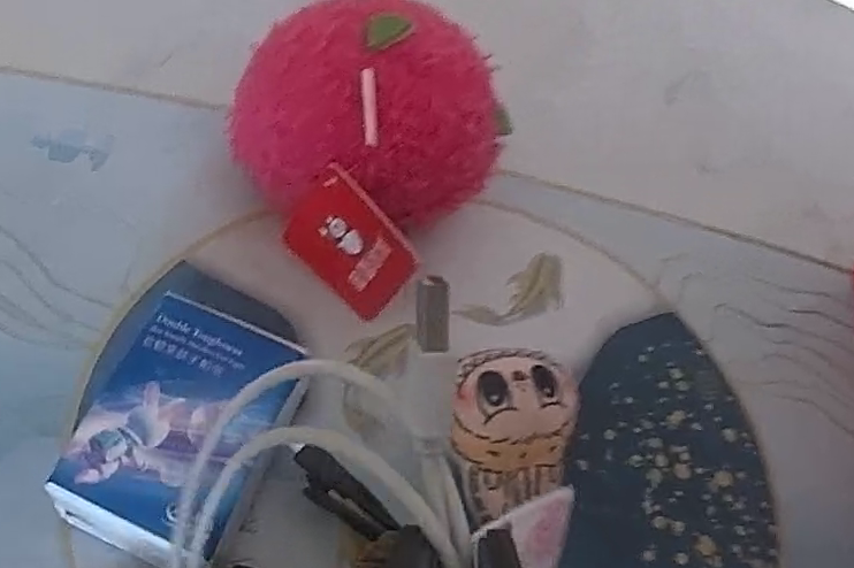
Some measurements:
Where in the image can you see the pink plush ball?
(366,128)
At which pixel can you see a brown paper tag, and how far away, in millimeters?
no brown paper tag in view
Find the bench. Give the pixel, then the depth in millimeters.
not in this picture
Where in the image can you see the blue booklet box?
(176,427)
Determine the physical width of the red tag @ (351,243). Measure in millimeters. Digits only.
46
